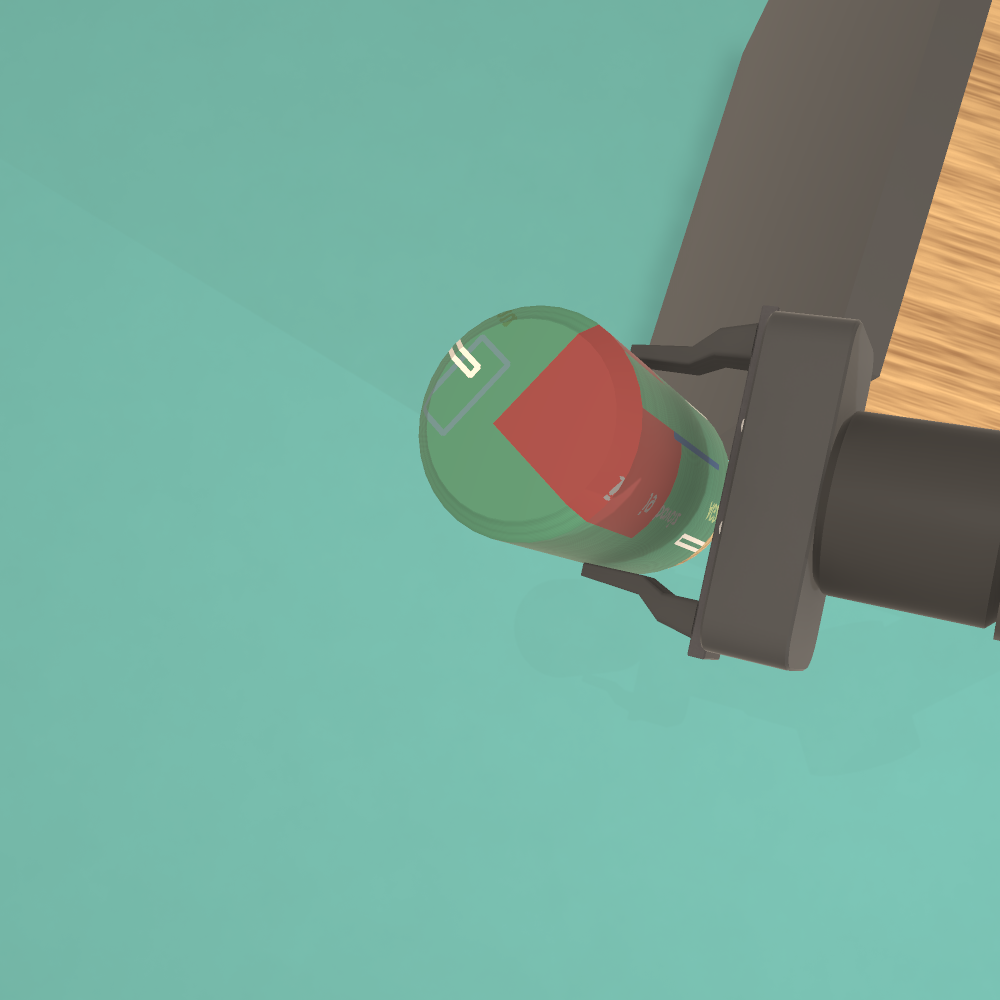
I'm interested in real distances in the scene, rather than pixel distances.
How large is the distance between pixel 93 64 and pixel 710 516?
1247mm

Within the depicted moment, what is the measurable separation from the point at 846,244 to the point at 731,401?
170 mm

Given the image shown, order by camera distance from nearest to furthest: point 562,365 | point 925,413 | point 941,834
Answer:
point 562,365 < point 925,413 < point 941,834

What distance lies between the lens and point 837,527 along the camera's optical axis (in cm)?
33.9

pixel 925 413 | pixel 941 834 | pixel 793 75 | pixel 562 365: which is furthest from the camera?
pixel 941 834

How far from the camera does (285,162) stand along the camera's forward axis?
4.517 ft

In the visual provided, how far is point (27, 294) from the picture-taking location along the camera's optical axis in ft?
4.450

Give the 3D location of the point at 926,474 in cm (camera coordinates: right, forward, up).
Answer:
(12.6, 33.0, 0.8)

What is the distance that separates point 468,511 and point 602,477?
0.044m

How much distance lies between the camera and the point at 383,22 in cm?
139.5

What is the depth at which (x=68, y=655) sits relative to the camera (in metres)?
1.320

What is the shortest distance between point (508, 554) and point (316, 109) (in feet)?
1.959

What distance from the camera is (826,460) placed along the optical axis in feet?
1.132

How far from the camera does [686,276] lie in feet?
3.845

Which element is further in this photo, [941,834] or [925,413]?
[941,834]

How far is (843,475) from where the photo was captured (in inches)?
13.34

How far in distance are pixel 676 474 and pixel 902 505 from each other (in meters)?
0.072

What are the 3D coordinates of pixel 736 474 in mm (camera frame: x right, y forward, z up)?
(75, 355, 8)

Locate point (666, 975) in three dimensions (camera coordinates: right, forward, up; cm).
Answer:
(19.3, 130.2, -55.2)

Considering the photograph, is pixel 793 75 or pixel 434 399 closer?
pixel 434 399

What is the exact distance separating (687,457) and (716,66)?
1168 millimetres

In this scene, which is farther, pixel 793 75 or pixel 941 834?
pixel 941 834

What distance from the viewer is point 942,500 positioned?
326mm
